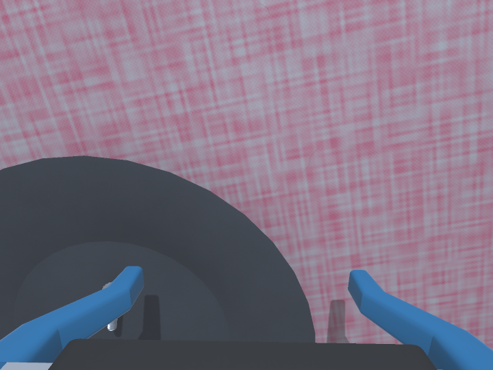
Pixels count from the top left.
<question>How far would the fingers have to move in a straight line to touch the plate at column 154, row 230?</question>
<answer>5.2 centimetres.</answer>
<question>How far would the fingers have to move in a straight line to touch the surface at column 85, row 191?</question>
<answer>8.7 centimetres.</answer>
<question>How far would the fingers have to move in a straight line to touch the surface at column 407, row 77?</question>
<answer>11.9 centimetres.</answer>
